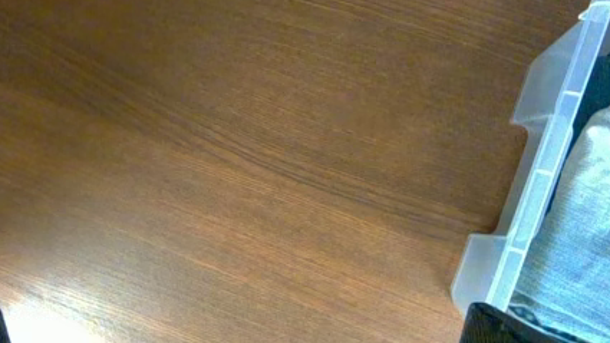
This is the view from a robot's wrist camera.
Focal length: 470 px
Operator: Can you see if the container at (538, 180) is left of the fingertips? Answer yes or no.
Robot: No
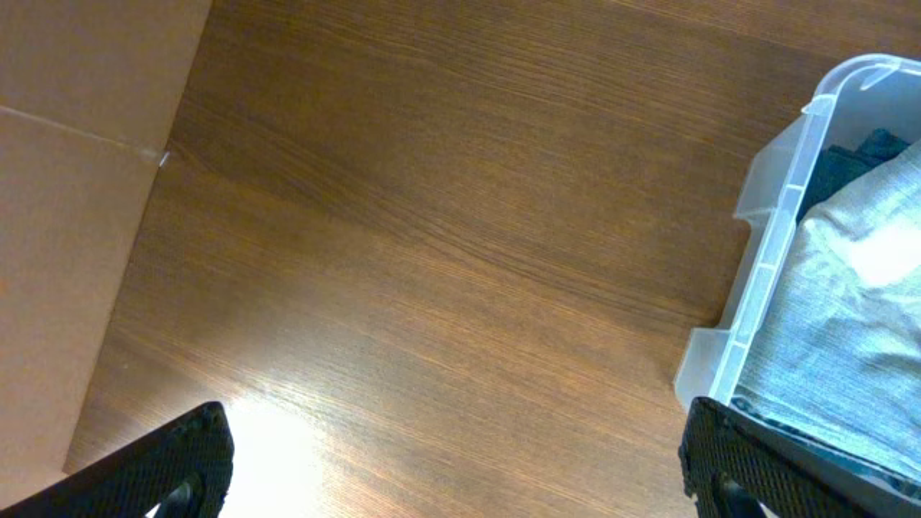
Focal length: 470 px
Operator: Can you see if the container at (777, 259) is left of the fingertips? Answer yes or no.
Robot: No
